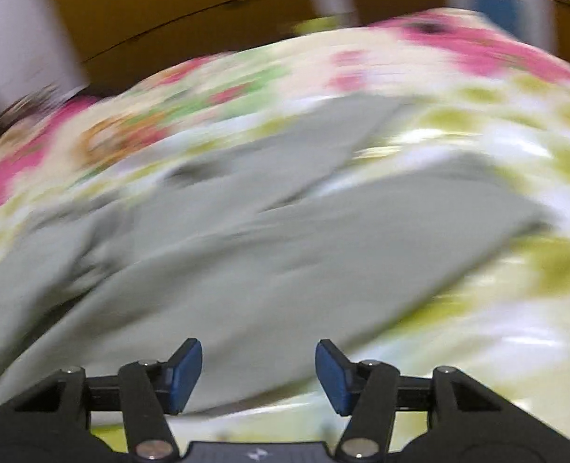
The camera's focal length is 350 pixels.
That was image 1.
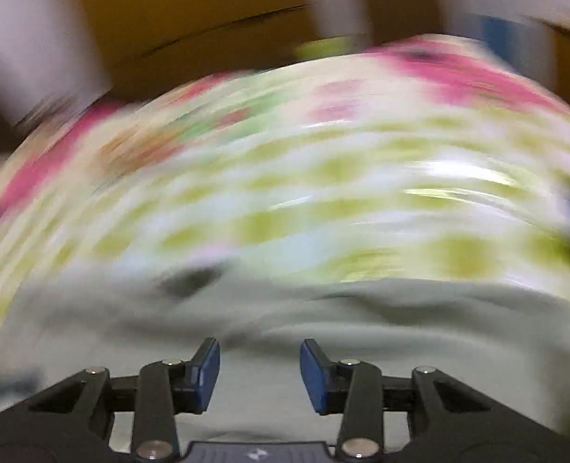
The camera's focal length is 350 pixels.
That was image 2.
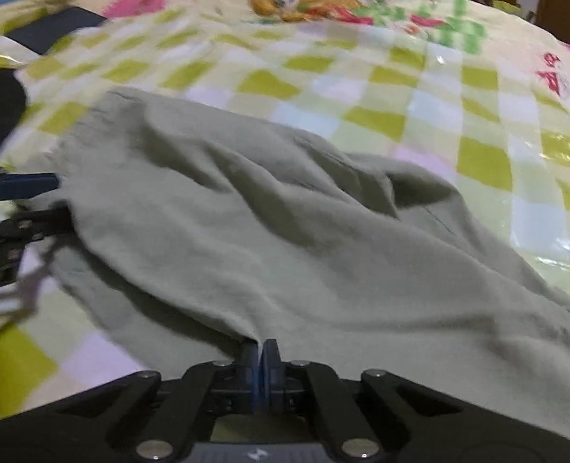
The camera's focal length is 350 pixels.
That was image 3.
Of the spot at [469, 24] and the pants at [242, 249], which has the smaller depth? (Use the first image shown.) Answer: The pants at [242, 249]
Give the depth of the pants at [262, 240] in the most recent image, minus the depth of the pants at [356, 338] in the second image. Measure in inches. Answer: -2.7 in
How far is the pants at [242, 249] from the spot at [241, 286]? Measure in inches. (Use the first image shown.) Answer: 1.3 in
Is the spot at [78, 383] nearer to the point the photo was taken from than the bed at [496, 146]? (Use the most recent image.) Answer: Yes
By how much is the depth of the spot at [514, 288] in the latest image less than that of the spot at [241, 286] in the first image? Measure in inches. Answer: 2.9 in
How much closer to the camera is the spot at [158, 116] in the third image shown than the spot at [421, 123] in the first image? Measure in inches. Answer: 5.3 in
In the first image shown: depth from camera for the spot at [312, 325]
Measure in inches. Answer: 8.8 in
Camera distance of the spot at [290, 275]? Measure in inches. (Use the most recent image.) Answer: 7.6 in
